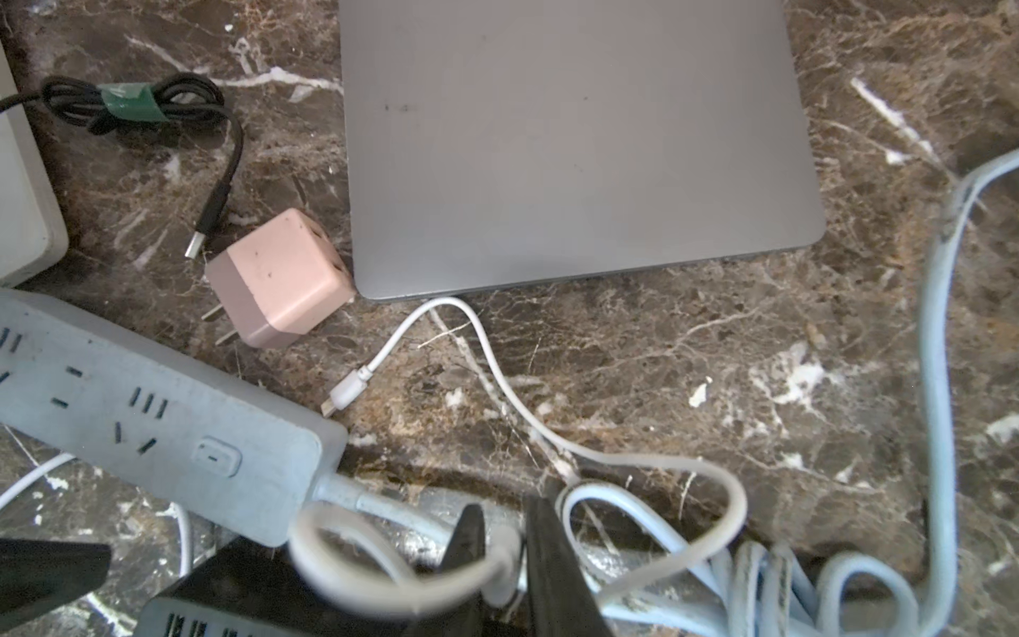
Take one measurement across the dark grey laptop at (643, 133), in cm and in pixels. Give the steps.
Real size ≈ 21.2 cm
Edge pixels: (348, 150), (805, 124)
Size in the image = √((805 - 348)² + (150 - 124)²) = 458 px
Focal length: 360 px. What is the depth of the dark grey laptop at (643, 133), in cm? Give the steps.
Depth = focal length × real size / size in the image = 360 × 21.2 / 458 = 16.7 cm
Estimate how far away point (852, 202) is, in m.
0.17
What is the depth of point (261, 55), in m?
0.19
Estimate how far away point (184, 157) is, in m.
0.18
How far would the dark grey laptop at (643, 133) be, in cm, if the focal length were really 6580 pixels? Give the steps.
Depth = focal length × real size / size in the image = 6580 × 21.2 / 458 = 304.6 cm
